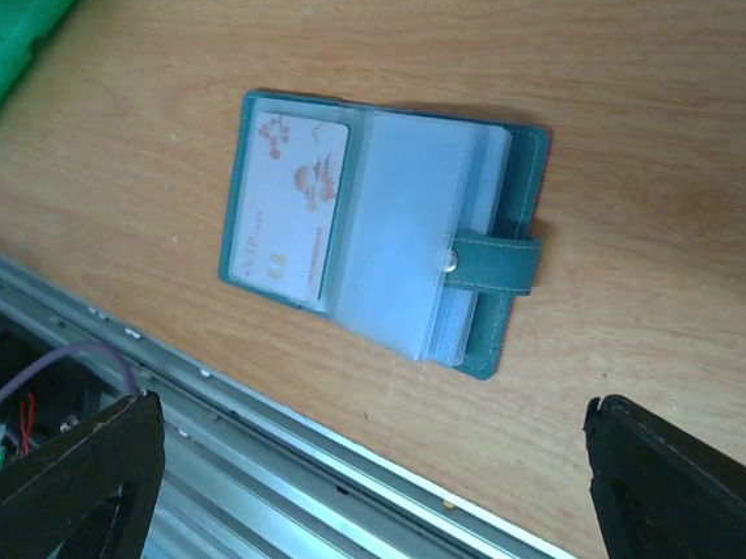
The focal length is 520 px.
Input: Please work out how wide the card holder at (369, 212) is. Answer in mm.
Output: 97
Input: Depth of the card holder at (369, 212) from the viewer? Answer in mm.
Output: 220
